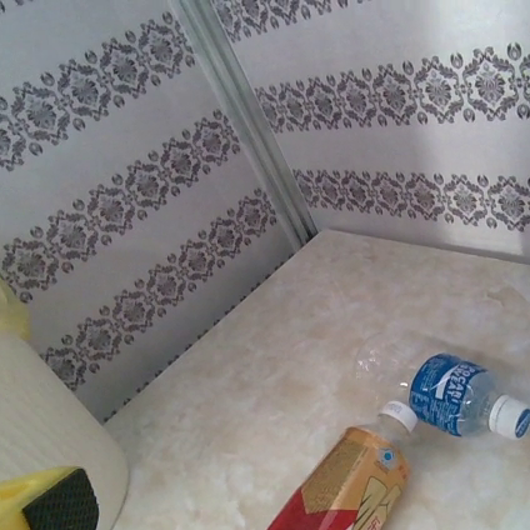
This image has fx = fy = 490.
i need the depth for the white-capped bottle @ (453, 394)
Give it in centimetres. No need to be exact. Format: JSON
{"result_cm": 40}
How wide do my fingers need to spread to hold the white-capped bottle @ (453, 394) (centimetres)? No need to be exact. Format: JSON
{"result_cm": 6}
